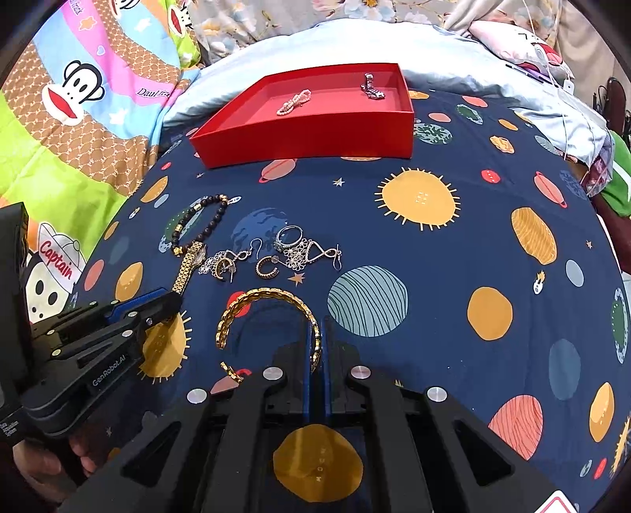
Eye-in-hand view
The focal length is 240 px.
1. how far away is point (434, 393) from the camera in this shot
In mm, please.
Approximately 65 mm.
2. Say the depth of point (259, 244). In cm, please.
Estimated at 18.6 cm.
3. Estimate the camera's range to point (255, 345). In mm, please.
Estimated at 144 mm.
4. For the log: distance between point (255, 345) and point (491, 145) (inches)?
12.3 in
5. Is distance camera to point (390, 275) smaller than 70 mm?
nope
